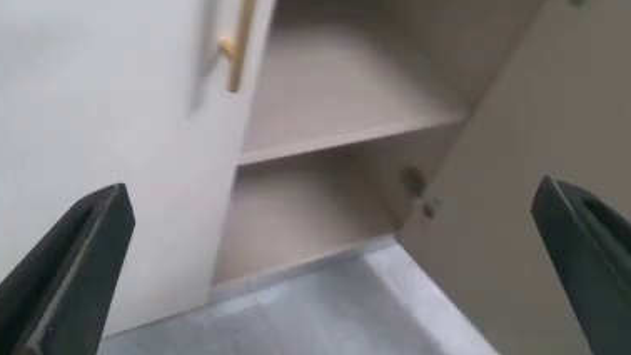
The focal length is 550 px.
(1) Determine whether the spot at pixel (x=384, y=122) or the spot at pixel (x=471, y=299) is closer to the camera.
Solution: The spot at pixel (x=384, y=122)
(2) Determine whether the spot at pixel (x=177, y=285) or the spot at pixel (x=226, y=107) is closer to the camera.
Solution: The spot at pixel (x=226, y=107)
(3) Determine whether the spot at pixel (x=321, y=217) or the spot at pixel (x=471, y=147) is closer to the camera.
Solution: The spot at pixel (x=471, y=147)
